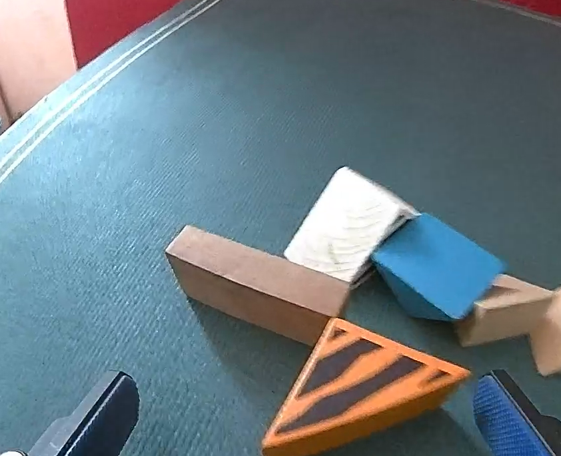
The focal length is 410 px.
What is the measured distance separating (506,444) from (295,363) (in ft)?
0.23

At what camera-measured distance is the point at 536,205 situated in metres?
0.17

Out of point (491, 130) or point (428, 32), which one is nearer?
point (491, 130)

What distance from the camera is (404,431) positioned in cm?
11.1

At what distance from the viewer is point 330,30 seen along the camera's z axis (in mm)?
321

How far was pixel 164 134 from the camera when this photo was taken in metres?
0.23

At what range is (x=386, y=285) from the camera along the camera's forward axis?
14.8 centimetres

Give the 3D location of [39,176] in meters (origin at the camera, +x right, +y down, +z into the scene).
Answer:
(-0.140, -0.031, 0.209)

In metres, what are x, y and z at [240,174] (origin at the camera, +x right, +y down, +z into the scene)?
(-0.019, -0.026, 0.196)

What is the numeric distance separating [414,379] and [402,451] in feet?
0.10

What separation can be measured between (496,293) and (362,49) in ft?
0.77

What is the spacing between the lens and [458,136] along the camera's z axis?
0.699 feet

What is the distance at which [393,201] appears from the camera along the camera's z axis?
0.444 feet

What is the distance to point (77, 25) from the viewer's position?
0.71 metres

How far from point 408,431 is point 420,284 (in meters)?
0.05

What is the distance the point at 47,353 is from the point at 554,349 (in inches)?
7.33

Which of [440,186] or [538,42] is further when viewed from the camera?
[538,42]

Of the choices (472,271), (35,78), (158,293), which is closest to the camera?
(472,271)

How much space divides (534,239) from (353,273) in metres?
0.09

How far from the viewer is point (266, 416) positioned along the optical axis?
0.12m

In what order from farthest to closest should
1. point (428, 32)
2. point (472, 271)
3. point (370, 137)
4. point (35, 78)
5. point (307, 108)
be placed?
point (35, 78) > point (428, 32) > point (307, 108) > point (370, 137) > point (472, 271)

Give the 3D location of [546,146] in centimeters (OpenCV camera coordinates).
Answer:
(15.9, -5.2, 20.8)

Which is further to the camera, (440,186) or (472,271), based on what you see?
(440,186)
